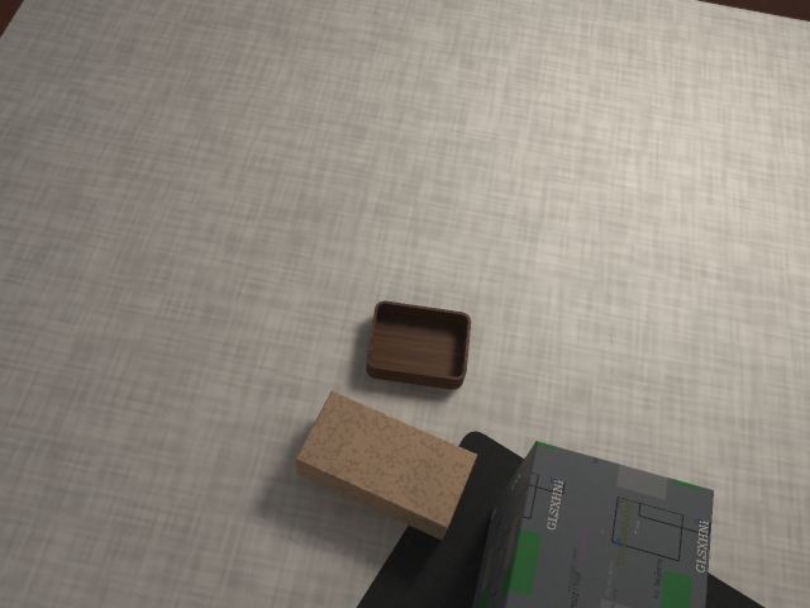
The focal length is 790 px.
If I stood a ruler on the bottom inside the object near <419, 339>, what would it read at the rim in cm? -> around 1.6 cm
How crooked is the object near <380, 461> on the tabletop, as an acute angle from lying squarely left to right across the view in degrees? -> around 24 degrees
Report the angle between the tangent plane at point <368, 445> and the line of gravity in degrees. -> around 90 degrees
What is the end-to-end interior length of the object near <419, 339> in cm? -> around 6.6 cm
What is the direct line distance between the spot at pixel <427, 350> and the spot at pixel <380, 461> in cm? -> around 10.5 cm
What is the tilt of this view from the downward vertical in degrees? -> around 29 degrees
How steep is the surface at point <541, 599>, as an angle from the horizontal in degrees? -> around 0 degrees
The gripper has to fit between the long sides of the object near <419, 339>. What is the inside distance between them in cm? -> around 5.0 cm
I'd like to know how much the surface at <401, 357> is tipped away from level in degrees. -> around 0 degrees
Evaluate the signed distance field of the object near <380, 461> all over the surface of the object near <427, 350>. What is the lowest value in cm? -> around 3.3 cm
